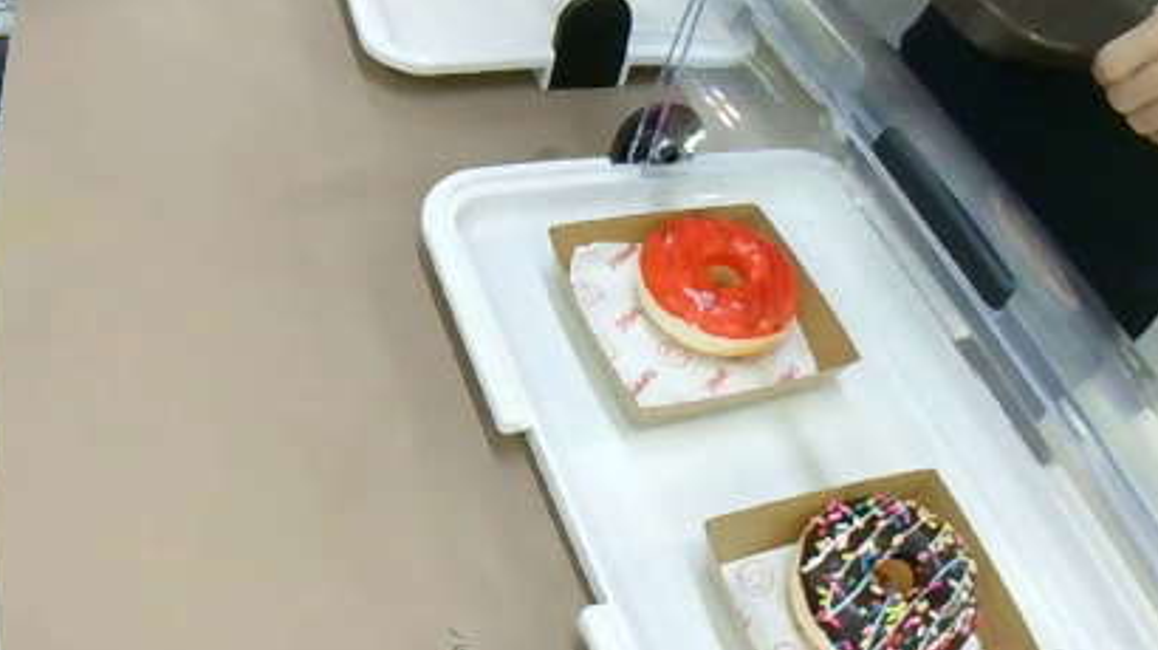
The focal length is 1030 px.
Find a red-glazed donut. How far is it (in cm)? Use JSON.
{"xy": [718, 286], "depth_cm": 57.0}
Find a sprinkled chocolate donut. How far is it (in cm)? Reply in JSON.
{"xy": [888, 577], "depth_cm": 47.4}
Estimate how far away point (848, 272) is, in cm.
64.4
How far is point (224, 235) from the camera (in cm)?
52.3
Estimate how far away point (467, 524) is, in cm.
46.9
